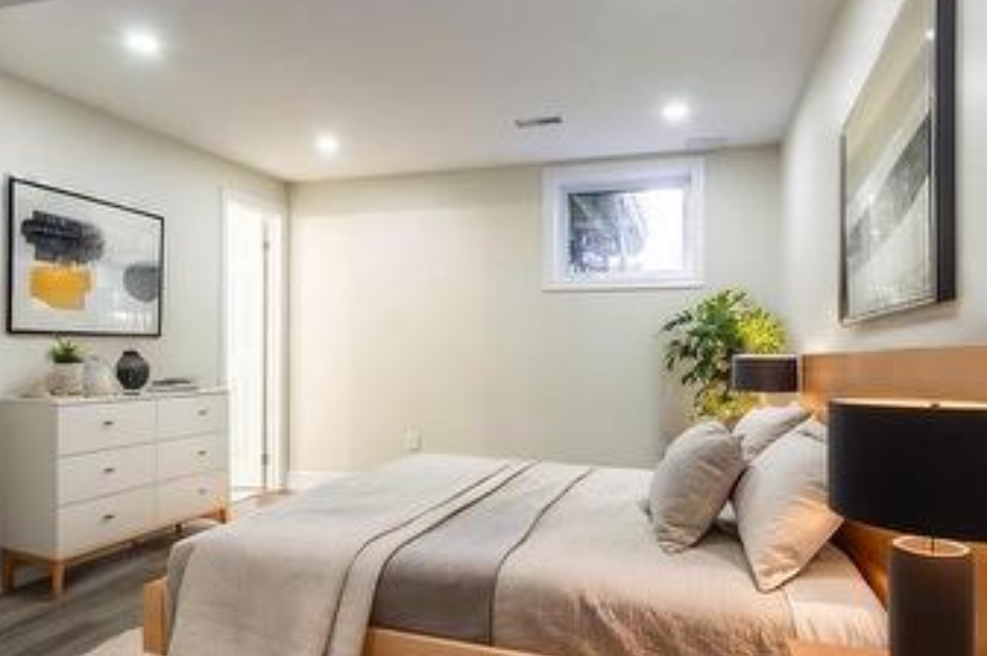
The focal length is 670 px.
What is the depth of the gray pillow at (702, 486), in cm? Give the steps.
Edges: (728, 427), (660, 547)
Real size ≈ 41.5 cm
Apparent size = √((728 - 660)² + (547 - 427)²) = 138 px
Depth = focal length × real size / apparent size = 670 × 41.5 / 138 = 201.5 cm
